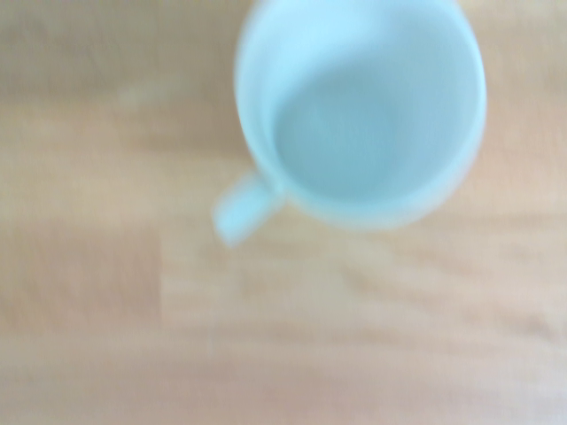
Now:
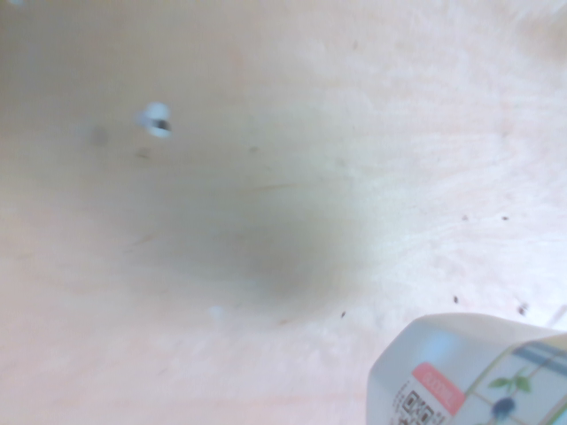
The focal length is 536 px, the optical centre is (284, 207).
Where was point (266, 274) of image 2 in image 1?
out of view
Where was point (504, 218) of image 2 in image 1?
out of view
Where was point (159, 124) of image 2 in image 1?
out of view
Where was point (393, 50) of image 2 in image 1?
out of view
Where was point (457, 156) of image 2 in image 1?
out of view
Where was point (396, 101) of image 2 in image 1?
out of view
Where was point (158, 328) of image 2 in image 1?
out of view
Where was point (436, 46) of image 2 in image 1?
out of view
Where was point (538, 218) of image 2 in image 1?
out of view
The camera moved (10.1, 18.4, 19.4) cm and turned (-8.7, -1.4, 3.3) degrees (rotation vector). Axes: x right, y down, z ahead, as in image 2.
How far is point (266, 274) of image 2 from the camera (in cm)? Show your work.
Match in image 1: out of view, so can't triangulate
Depth by eye ~ 23.6 cm
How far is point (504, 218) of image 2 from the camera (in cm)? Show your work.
Match in image 1: out of view, so can't triangulate
Depth by eye ~ 24.5 cm
